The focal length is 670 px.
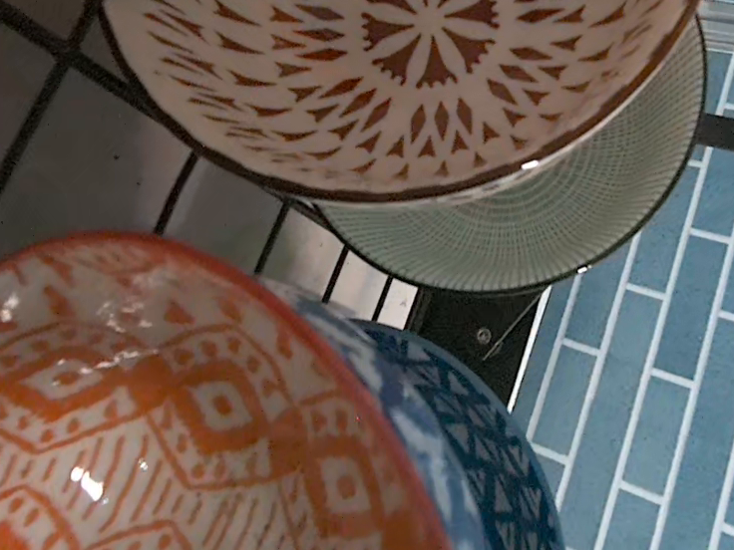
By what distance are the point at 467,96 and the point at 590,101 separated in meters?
0.034

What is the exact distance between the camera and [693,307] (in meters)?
0.561

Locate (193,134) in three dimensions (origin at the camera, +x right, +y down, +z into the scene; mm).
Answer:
(-29, -24, 123)

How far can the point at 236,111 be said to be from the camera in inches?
5.39

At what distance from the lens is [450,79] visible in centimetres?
15.0

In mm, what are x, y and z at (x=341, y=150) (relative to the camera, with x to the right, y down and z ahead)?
(-4, -23, 135)

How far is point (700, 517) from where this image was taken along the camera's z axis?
519 millimetres

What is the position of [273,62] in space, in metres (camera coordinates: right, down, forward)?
(-0.020, -0.045, 0.152)

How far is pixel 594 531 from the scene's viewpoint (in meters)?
0.550

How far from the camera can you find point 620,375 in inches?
22.54

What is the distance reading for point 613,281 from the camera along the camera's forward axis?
596 mm

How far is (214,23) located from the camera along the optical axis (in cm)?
15.1

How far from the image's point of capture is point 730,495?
514 millimetres
